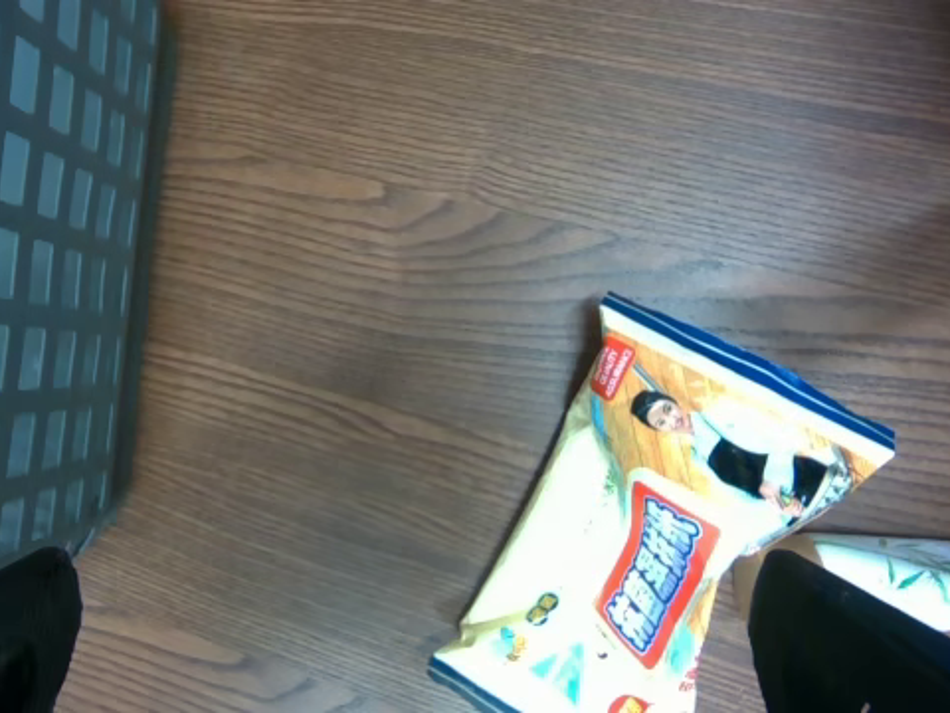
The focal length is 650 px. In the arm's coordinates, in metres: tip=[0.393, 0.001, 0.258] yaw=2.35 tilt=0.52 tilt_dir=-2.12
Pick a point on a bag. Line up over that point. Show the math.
Bag: pixel (707, 454)
Spot straight below the gripper: (465, 440)
Error right in the picture ≈ 0.108 m
Error up in the picture ≈ 0.001 m
Picture right, in the arm's axes = (cos(yaw), sin(yaw)) = (cos(2.35), sin(2.35)) = (-0.703, 0.711)
Picture up, in the arm's axes = (-sin(yaw), cos(yaw)) = (-0.711, -0.703)
Move = error right * picture right + error up * picture up = 0.108 * (-0.703, 0.711) + 0.001 * (-0.711, -0.703) = (-0.077, 0.076) m
Target = tip + move = (0.393, 0.001) + (-0.077, 0.076) = (0.316, 0.077) m
Distance to move = sqrt((-0.077)^2 + 0.076^2) = 0.108 m
Lined up before the move (within 0.02 m)? 0.108 >= 0.02, so no
